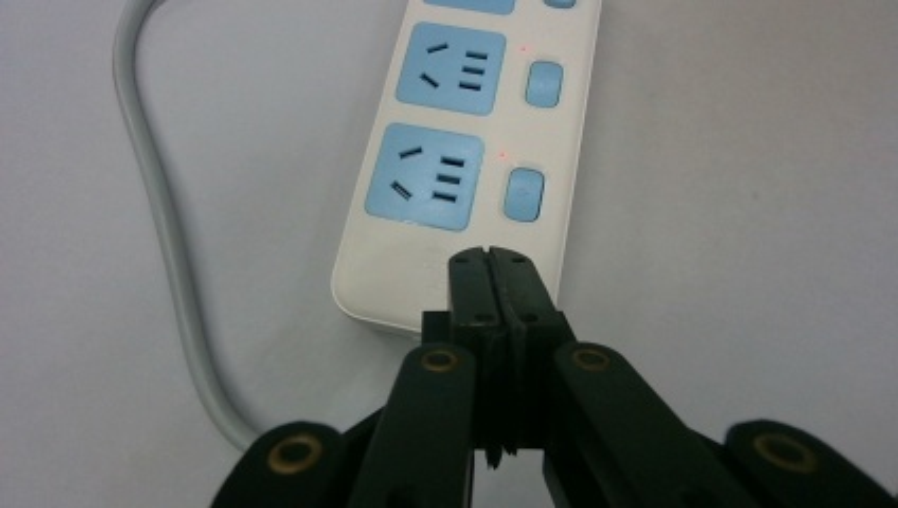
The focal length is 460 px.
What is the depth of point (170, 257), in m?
0.174
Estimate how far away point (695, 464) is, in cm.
5.1
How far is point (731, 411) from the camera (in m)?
0.157
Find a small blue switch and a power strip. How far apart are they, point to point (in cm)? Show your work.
Small blue switch: pixel (526, 178), depth ~ 15.1 cm
Power strip: pixel (469, 174), depth ~ 15.1 cm
Gap across the image ~ 1.9 cm
Depth gap = 15.1 - 15.1 = 0.0 cm
Distance = sqrt(gap across the image**2 + depth gap**2) = sqrt(1.9**2 + 0.0**2) = 1.9 cm
